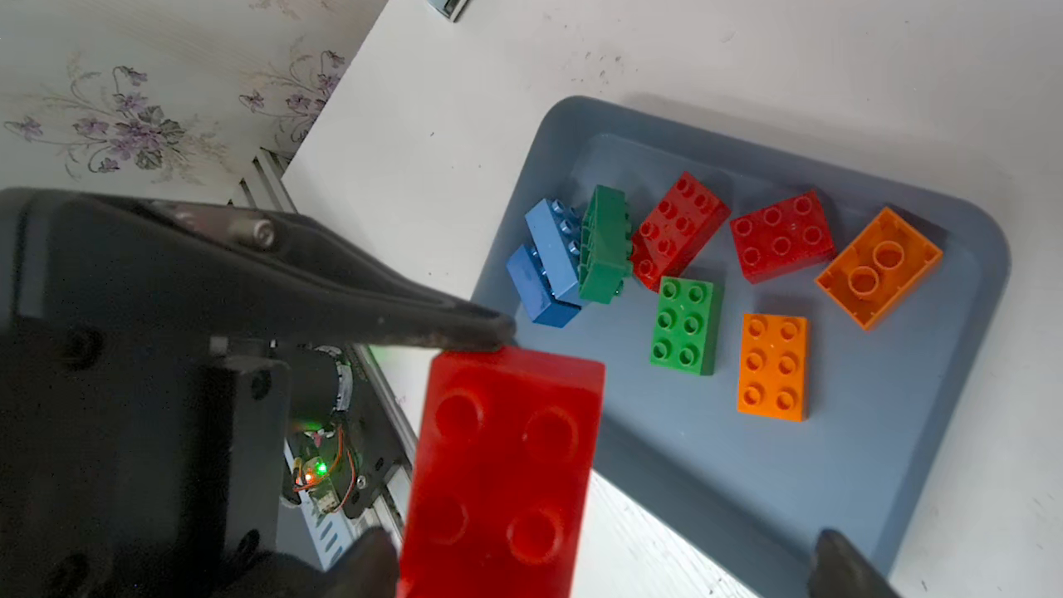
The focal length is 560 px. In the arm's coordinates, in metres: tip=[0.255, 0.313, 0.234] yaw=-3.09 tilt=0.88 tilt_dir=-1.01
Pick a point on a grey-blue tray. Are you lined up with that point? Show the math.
Grey-blue tray: at (737, 487)
Spot straight below the gripper: (818, 464)
Gap right in the image ≈ -0.043 m
Gap up in the image ≈ -0.013 m
Image right, in the arm's axes = (cos(yaw), sin(yaw)) = (cos(-3.09), sin(-3.09)) = (-0.999, -0.052)
Image up, in the arm's axes = (-sin(yaw), cos(yaw)) = (0.052, -0.999)
Move = gap right × image right + gap up × image up = -0.043 × (-0.999, -0.052) + (-0.013) × (0.052, -0.999) = (0.042, 0.015) m
Target = tip + move = (0.255, 0.313) + (0.042, 0.015) = (0.297, 0.328) m
Length of the move = √(0.042² + 0.015²) = 0.045 m
Lined up (within 0.02 m)? 0.045 ≥ 0.02, so no
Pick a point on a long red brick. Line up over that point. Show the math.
Long red brick: at (502, 522)
Spot straight below the gripper: (818, 464)
Gap right in the image ≈ -0.021 m
Gap up in the image ≈ 0.004 m
Image right, in the arm's axes = (cos(yaw), sin(yaw)) = (cos(-3.09), sin(-3.09)) = (-0.999, -0.052)
Image up, in the arm's axes = (-sin(yaw), cos(yaw)) = (0.052, -0.999)
Move = gap right × image right + gap up × image up = -0.021 × (-0.999, -0.052) + 0.004 × (0.052, -0.999) = (0.021, -0.003) m
Target = tip + move = (0.255, 0.313) + (0.021, -0.003) = (0.276, 0.310) m
Length of the move = √(0.021² + (-0.003)²) = 0.021 m
Lined up before the move (within 0.02 m)? 0.021 ≥ 0.02, so no
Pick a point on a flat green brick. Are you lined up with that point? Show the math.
Flat green brick: at (685, 324)
Spot straight below the gripper: (818, 464)
Gap right in the image ≈ -0.062 m
Gap up in the image ≈ 0.067 m
Image right, in the arm's axes = (cos(yaw), sin(yaw)) = (cos(-3.09), sin(-3.09)) = (-0.999, -0.052)
Image up, in the arm's axes = (-sin(yaw), cos(yaw)) = (0.052, -0.999)
Move = gap right × image right + gap up × image up = -0.062 × (-0.999, -0.052) + 0.067 × (0.052, -0.999) = (0.065, -0.064) m
Target = tip + move = (0.255, 0.313) + (0.065, -0.064) = (0.320, 0.249) m
Length of the move = √(0.065² + (-0.064)²) = 0.091 m
Lined up (within 0.02 m)? 0.091 ≥ 0.02, so no
